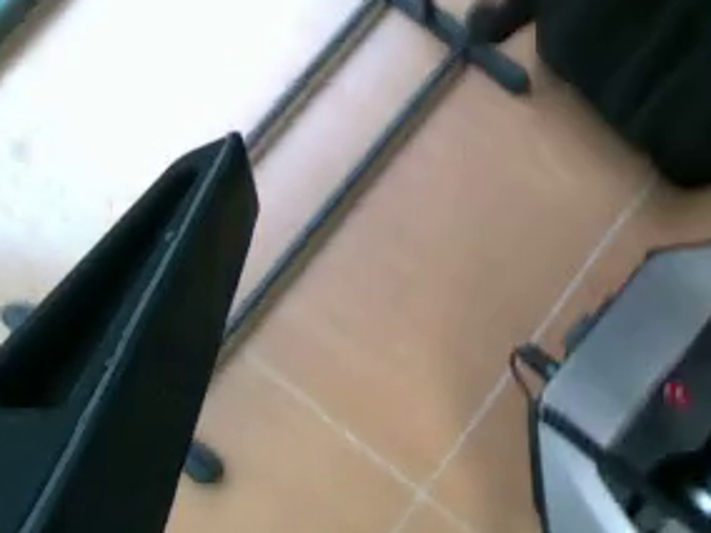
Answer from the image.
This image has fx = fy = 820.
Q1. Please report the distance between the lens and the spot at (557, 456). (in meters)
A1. 0.895 m

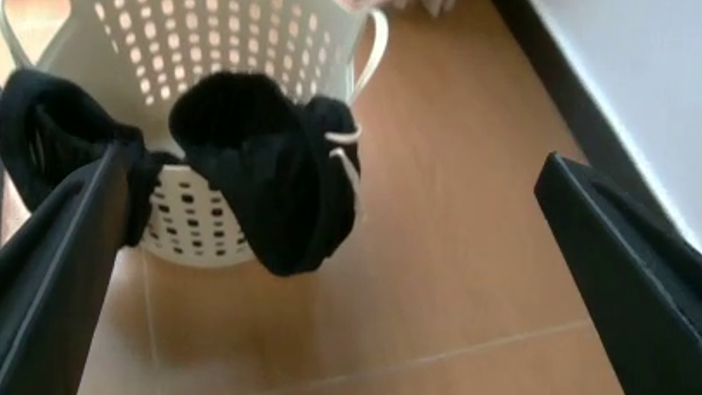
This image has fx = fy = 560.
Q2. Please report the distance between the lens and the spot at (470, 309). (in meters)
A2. 0.844 m

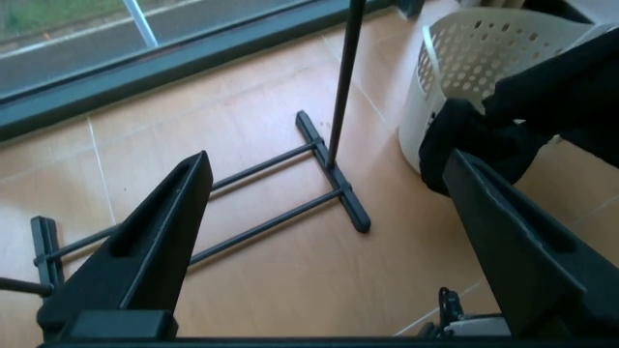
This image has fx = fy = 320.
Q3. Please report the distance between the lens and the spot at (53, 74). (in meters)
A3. 0.863 m

